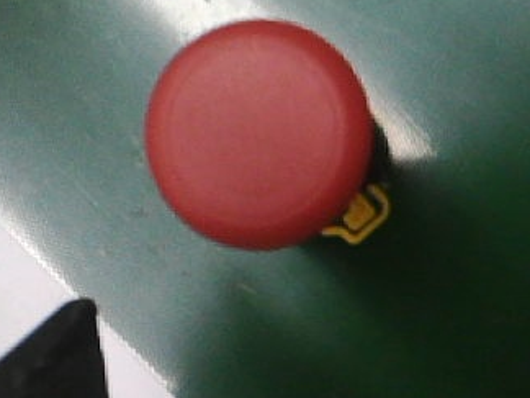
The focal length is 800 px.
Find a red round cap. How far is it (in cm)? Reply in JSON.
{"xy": [259, 123], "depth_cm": 11.5}
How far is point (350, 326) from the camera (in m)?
0.194
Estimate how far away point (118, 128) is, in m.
0.203
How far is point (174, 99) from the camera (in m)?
0.118
